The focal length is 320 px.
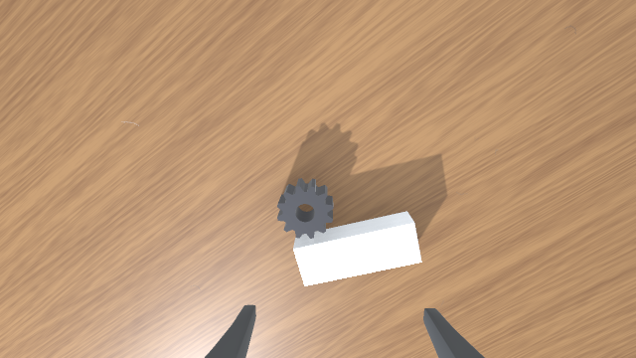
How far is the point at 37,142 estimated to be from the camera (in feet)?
0.715

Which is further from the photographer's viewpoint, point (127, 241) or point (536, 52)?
point (127, 241)

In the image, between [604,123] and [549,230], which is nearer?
[604,123]

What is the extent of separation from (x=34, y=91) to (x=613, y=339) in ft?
1.518

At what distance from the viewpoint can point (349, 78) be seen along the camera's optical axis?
0.659 feet

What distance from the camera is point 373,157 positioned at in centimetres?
21.5

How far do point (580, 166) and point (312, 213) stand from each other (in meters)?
0.184

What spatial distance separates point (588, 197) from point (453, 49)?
0.464 feet

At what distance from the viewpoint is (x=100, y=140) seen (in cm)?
21.6

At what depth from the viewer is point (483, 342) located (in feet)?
0.840

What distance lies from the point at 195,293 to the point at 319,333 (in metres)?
0.104

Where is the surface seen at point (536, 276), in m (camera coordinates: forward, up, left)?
(0.238, -0.074, -0.164)

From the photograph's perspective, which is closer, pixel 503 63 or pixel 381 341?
pixel 503 63

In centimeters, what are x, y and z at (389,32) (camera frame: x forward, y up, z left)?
(19.3, 8.9, -4.3)

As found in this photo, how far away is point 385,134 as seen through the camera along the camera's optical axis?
21.1 cm

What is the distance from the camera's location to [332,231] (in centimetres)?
22.5

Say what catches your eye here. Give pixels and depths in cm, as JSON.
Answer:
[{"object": "gear", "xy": [303, 217], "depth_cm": 21.7}, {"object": "block", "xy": [358, 249], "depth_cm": 21.2}]

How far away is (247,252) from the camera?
0.238 metres
